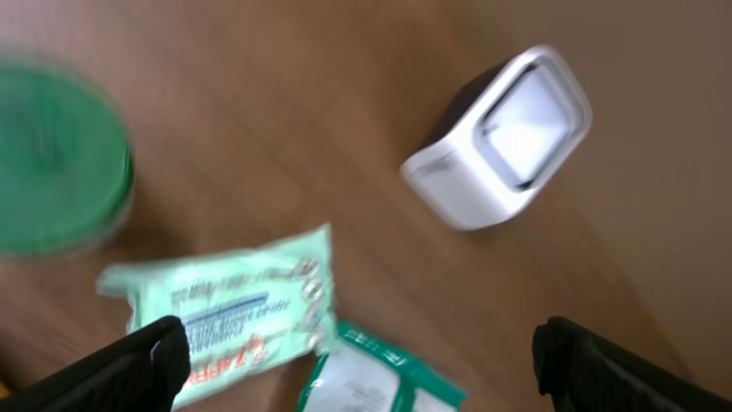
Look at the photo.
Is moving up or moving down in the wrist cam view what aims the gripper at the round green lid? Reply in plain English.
Move the hand up.

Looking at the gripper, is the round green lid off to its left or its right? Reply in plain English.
Left, no doubt.

